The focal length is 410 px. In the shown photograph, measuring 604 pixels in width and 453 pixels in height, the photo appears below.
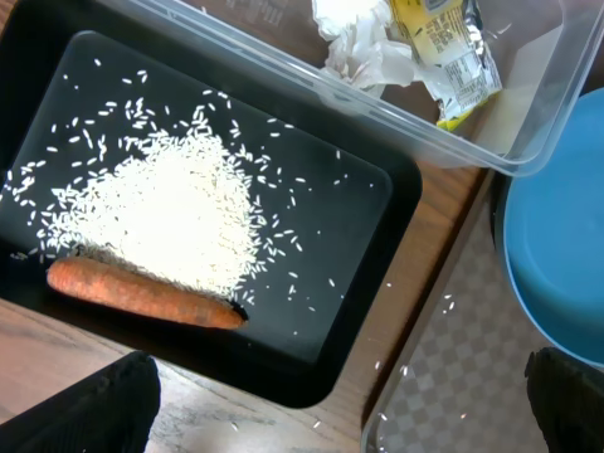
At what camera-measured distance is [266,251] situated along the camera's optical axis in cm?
30.4

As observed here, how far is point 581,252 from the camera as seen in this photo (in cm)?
31.0

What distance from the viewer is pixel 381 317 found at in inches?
12.26

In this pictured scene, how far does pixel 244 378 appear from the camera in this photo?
28.7 centimetres

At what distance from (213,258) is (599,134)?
312 millimetres

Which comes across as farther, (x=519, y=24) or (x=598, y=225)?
(x=598, y=225)

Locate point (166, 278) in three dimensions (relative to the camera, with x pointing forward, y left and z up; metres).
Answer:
(0.301, 0.095, -0.037)

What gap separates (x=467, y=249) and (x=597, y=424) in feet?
0.849

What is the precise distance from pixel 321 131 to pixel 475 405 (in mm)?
247

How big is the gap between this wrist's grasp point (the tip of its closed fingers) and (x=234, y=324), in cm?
21.0

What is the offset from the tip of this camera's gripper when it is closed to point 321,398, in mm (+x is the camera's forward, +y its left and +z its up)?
(174, -5, -79)

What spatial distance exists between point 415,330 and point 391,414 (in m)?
0.069

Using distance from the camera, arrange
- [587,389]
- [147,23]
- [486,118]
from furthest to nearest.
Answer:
1. [486,118]
2. [147,23]
3. [587,389]

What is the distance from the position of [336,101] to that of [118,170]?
0.530ft

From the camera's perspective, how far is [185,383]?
0.307 meters

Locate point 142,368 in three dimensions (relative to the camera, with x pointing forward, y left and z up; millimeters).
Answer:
(91, 34, -30)

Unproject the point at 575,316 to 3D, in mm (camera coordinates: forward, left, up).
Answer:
(304, -217, -72)

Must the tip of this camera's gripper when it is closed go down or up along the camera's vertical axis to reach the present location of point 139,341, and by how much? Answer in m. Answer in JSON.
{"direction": "down", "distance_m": 0.044}

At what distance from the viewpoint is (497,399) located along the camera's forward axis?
1.034ft

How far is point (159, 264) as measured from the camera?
300 mm

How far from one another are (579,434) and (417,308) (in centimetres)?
24.8

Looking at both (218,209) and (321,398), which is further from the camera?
(218,209)

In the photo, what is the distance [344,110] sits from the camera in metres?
0.256

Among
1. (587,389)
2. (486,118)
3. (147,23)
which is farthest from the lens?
(486,118)

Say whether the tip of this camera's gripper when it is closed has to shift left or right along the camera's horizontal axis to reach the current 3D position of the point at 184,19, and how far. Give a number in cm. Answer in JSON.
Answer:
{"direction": "left", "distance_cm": 7.0}

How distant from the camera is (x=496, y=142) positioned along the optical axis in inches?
10.28
